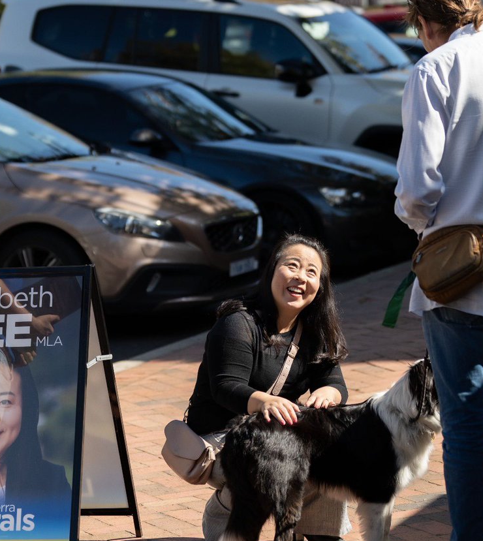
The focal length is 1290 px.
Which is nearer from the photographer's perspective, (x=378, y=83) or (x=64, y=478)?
(x=64, y=478)

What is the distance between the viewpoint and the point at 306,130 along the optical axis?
547 inches

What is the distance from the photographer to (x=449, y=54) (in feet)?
13.1

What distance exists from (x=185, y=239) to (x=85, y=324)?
179 inches

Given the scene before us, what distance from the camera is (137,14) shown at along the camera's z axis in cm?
1451

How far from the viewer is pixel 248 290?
1019 cm

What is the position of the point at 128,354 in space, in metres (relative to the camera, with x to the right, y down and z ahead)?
(-0.79, 0.59, 8.98)

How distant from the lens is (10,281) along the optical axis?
504cm

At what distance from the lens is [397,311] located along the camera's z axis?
464 cm

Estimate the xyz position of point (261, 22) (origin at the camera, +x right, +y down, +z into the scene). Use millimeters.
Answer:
(215, -2671, 13999)

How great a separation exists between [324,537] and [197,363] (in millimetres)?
3367

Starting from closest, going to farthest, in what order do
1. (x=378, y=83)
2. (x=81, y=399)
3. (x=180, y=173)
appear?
1. (x=81, y=399)
2. (x=180, y=173)
3. (x=378, y=83)

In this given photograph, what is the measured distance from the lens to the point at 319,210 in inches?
441

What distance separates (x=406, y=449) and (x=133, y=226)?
4.89 metres

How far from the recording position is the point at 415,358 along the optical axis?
804 centimetres

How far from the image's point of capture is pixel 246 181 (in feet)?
36.9

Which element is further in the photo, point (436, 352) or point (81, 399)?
point (81, 399)

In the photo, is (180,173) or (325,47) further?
(325,47)

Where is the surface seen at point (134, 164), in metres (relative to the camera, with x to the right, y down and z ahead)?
(-0.84, -0.83, 10.20)

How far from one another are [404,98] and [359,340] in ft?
15.6

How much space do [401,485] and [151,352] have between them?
4.32 metres

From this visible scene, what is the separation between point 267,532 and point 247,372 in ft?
2.76

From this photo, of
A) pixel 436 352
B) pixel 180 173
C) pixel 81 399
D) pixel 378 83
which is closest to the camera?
pixel 436 352
